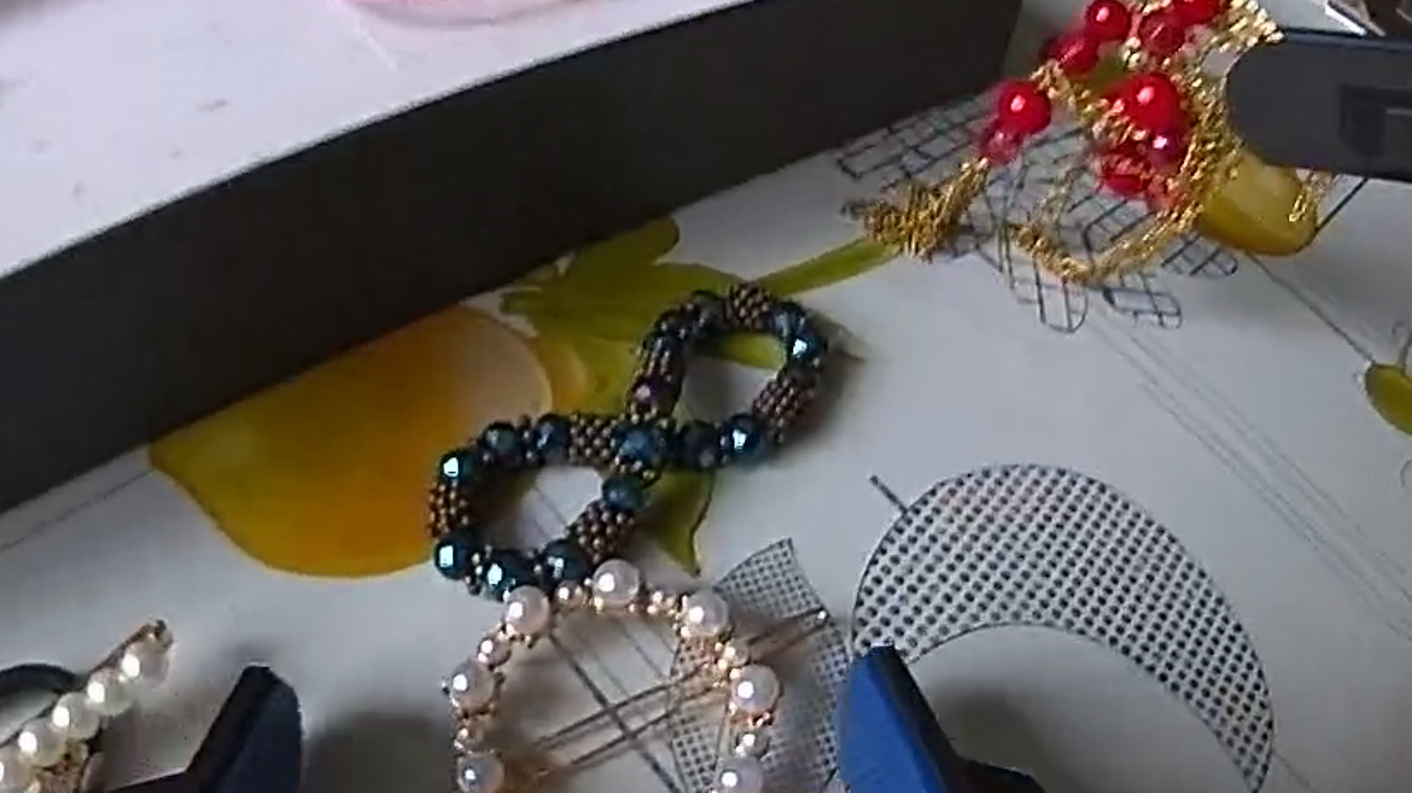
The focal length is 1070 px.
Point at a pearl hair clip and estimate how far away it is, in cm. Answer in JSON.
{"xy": [491, 774], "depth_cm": 11.9}
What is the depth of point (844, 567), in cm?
14.5
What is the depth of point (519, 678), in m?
0.134
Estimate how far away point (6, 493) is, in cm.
14.3
